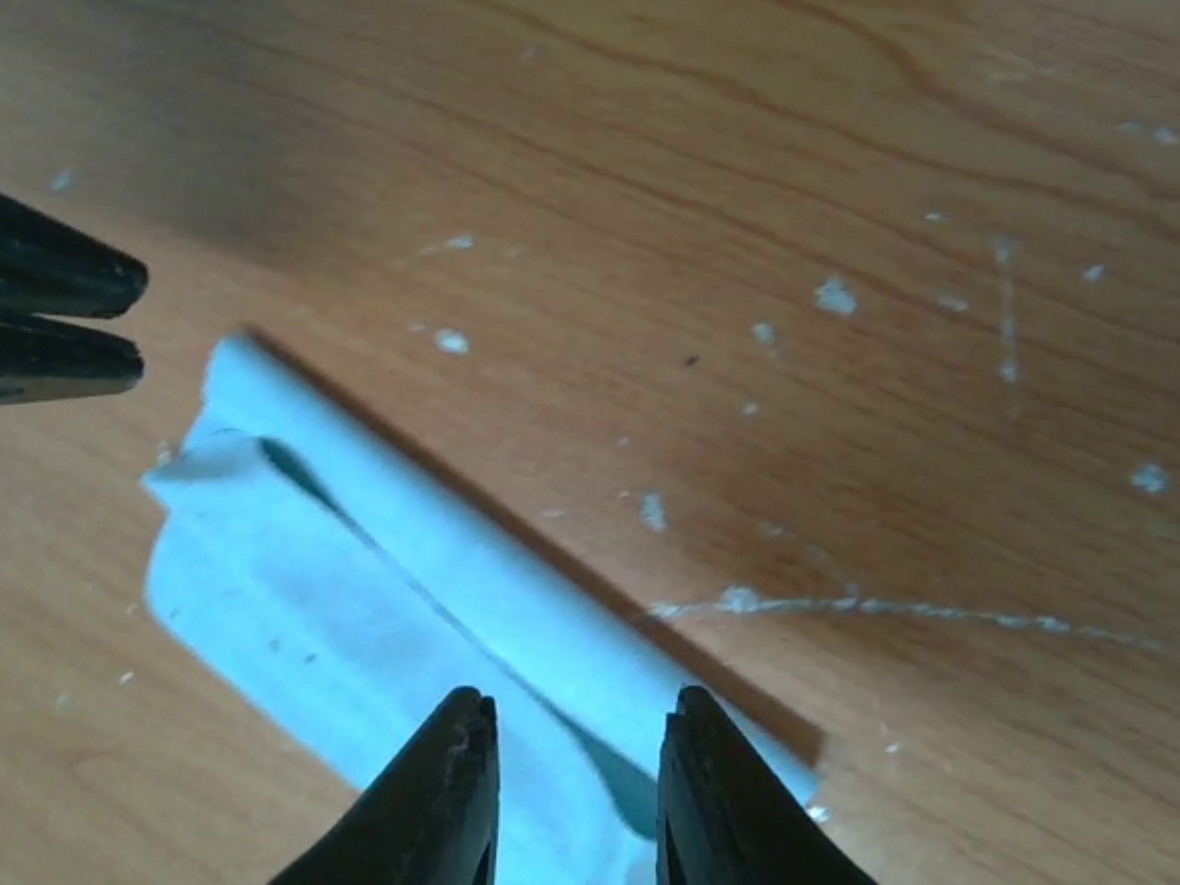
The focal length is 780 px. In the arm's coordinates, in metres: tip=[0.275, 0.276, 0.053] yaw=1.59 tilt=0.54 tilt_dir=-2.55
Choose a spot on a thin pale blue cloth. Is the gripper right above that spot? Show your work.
Thin pale blue cloth: at (319, 569)
Where the gripper would land: (656, 626)
Error right in the picture ≈ -0.067 m
Error up in the picture ≈ 0.007 m
Picture right, in the arm's axes = (cos(yaw), sin(yaw)) = (cos(1.59), sin(1.59)) = (-0.019, 1.000)
Picture up, in the arm's axes = (-sin(yaw), cos(yaw)) = (-1.000, -0.019)
Move = error right × picture right + error up × picture up = -0.067 × (-0.019, 1.000) + 0.007 × (-1.000, -0.019) = (-0.006, -0.067) m
Target = tip + move = (0.275, 0.276) + (-0.006, -0.067) = (0.269, 0.209) m
Length of the move = √((-0.006)² + (-0.067)²) = 0.067 m
Lined up (within 0.02 m)? 0.067 ≥ 0.02, so no
